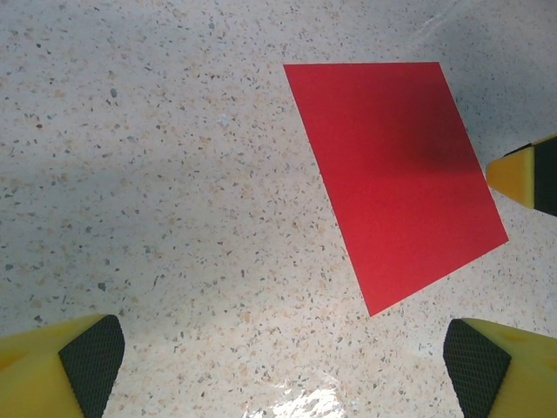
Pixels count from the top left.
need to line the fingers up with the red paper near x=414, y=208, which way, left or right? -> right
find the forward offset of the red paper from the fingertips along the gripper's axis
Use centimeters. -> 17.9 centimeters
